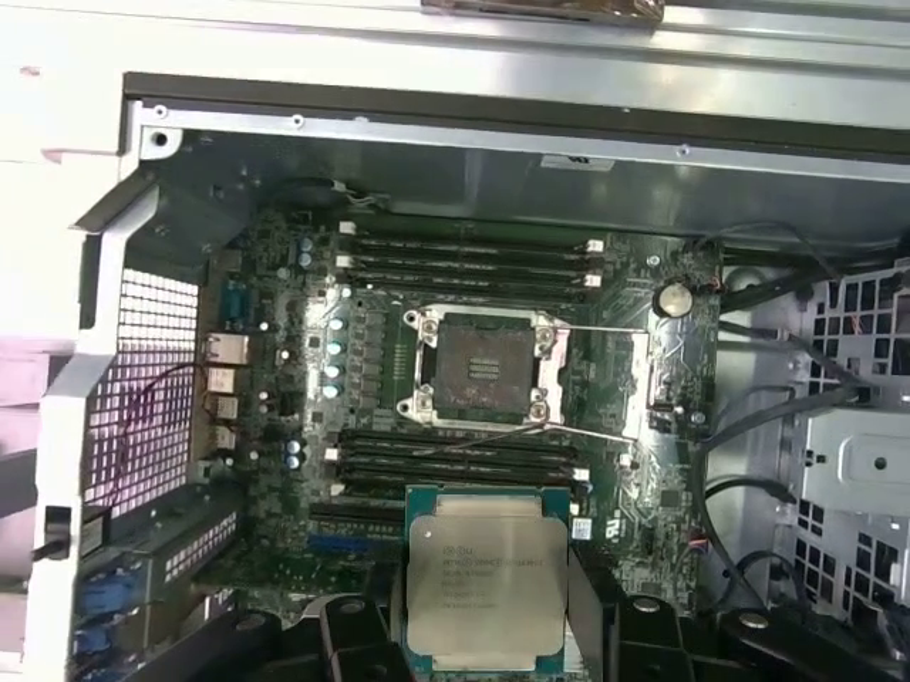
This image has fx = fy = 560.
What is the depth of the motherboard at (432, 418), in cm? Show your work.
Physical size ≈ 30.9 cm
Endpoints: (207, 411), (707, 427)
Size in the image = √((707 - 207)² + (427 - 411)²) = 500 px
Distance from the camera = focal length · physical size / size in the image = 560 · 30.9 / 500 = 34.6 cm
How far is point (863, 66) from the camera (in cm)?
37.1
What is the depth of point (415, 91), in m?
0.202
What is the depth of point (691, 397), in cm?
35.3
